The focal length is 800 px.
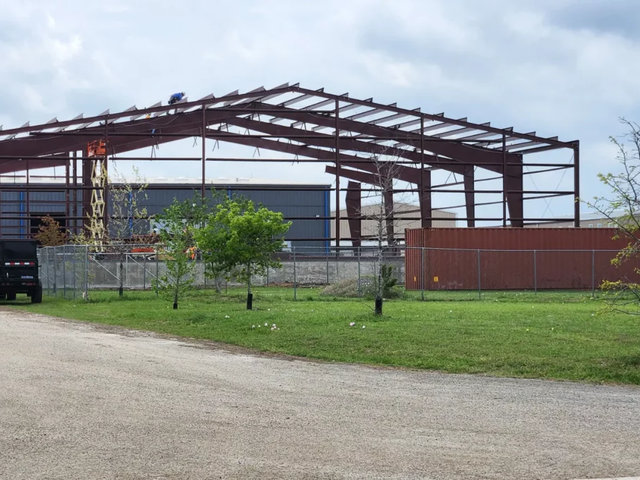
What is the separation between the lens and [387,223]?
45.7 m

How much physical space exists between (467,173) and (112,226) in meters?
23.2

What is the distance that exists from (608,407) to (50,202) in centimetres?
5036

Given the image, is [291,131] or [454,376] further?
[291,131]

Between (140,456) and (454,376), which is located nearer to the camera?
(140,456)

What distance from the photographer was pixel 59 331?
1860 centimetres

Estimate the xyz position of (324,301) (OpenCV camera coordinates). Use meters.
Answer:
(0.14, 2.08, 27.44)

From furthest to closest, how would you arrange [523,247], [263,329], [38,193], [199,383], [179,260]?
[38,193] > [523,247] > [179,260] > [263,329] > [199,383]

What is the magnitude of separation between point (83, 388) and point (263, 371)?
298 cm

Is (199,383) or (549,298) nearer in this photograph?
(199,383)

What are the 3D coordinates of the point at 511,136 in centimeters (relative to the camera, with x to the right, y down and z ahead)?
(1127, -607, 4724)

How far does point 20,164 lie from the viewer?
49743 millimetres

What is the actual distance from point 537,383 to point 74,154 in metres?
40.4

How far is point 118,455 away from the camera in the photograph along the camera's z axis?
699cm

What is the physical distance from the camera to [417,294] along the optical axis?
102 feet

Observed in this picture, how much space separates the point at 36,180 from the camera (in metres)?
64.8

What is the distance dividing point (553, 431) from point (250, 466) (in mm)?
3299

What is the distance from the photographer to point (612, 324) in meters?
17.9

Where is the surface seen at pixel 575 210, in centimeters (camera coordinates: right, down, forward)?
(1524, -176, 4792)

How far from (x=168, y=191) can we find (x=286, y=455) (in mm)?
54157

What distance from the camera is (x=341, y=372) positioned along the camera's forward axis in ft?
41.2

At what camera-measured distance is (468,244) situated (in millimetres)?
37710

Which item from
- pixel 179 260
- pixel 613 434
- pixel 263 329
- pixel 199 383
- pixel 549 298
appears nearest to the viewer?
pixel 613 434
